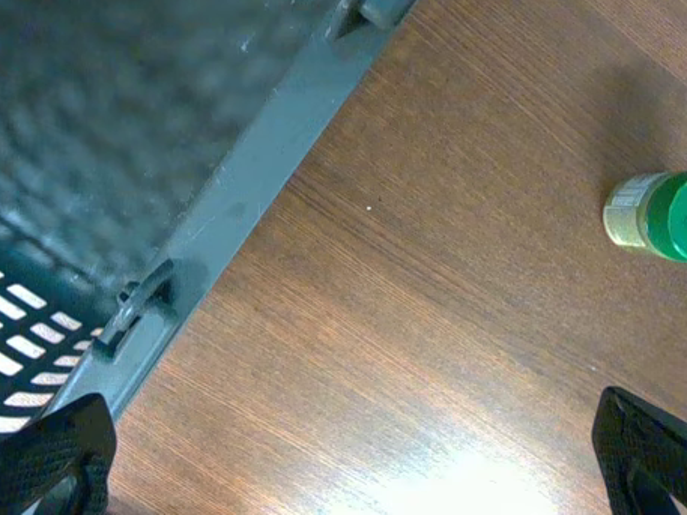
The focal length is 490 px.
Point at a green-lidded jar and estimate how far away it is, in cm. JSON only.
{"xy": [678, 215], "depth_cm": 33.7}
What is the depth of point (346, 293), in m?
0.412
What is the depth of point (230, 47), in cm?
35.7
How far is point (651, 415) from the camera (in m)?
0.082
